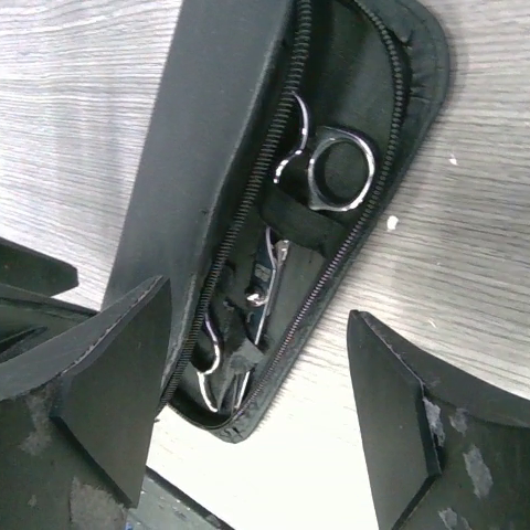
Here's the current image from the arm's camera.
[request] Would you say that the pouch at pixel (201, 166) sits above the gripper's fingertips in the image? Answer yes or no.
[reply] Yes.
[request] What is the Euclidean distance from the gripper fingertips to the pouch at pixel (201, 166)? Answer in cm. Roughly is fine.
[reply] 7 cm.
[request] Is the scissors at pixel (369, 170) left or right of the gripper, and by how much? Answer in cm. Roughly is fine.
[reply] 4 cm to the right.
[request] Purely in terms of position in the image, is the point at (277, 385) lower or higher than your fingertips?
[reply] Lower.
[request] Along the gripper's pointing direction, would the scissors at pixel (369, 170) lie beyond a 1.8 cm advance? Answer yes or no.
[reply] Yes.
